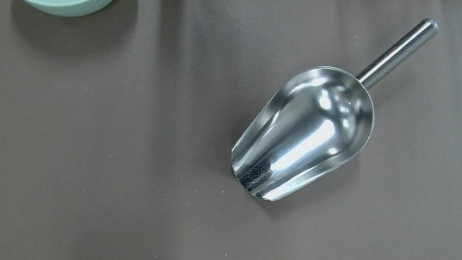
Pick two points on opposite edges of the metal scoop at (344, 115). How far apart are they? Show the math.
Real span ≈ 8.8 cm
Edges: (317, 67), (362, 146)
Apparent span = √((362 - 317)² + (146 - 67)²) = 91 px
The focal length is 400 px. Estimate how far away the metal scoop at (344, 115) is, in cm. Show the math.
Depth = focal length × real span / apparent span = 400 × 8.8 / 91 = 38.7 cm
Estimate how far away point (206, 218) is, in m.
0.402
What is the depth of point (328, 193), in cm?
41.0
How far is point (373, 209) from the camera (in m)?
0.409
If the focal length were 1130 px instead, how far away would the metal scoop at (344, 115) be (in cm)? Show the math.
Depth = focal length × real span / apparent span = 1130 × 8.8 / 91 = 109.3 cm
